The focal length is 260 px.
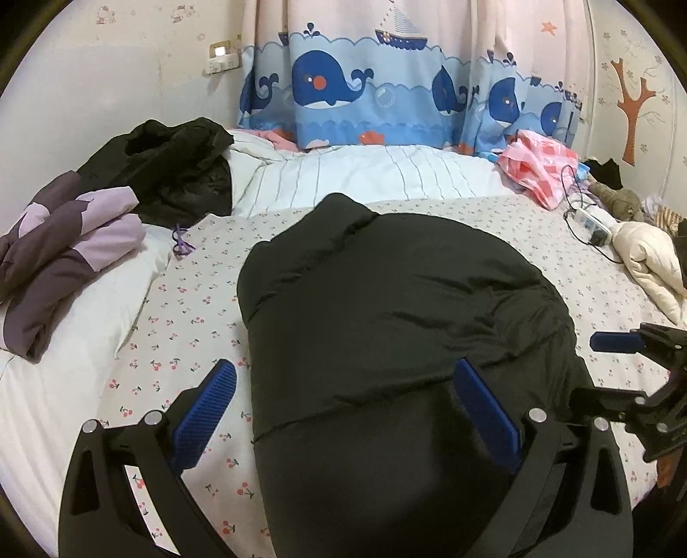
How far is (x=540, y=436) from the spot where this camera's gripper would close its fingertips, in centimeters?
9.8

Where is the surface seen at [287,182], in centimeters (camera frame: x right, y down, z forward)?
(-14.6, -27.5, 64.0)

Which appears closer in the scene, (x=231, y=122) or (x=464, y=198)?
(x=464, y=198)

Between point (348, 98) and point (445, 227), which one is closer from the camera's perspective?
point (445, 227)

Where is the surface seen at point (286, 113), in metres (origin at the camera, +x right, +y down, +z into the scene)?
(-0.202, -0.619, 0.776)

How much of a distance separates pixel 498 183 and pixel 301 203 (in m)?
0.61

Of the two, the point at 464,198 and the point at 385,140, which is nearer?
the point at 464,198

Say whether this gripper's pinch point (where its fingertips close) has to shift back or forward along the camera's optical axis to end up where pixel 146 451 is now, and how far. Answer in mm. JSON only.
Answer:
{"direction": "back", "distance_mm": 84}

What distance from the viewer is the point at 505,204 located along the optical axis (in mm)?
591

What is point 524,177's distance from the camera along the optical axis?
63.9 cm

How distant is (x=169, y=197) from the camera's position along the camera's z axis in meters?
0.46

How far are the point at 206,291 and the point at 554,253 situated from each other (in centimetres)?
66.6

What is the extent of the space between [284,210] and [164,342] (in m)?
0.40

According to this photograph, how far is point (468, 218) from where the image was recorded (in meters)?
0.55

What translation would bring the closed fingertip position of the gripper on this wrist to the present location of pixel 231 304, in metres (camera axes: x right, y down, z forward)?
(-0.155, -0.013, 0.215)

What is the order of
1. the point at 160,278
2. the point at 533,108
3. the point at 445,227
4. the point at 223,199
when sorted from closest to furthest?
the point at 445,227
the point at 160,278
the point at 223,199
the point at 533,108

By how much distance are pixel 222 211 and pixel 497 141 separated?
984mm

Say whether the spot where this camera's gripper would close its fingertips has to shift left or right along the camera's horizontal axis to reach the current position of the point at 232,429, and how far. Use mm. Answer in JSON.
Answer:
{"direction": "left", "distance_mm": 106}

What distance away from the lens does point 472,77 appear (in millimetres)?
665

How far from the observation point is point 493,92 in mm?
653

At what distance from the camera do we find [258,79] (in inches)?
26.66

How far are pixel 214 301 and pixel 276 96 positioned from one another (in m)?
0.80

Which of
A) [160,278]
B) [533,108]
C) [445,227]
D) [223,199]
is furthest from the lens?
[533,108]

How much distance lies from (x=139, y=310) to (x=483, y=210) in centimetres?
73.9

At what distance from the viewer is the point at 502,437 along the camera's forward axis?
62 millimetres

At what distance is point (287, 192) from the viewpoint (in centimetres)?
61.9

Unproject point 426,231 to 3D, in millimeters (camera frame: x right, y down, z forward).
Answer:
(64, -43, 194)
